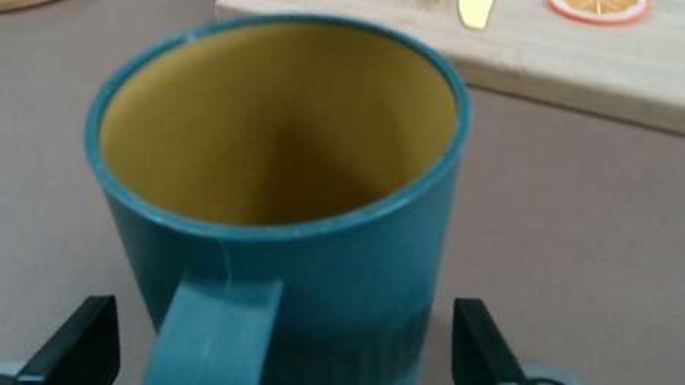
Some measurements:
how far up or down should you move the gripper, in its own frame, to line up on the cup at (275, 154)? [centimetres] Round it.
5 up
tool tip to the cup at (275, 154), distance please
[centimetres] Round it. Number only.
5
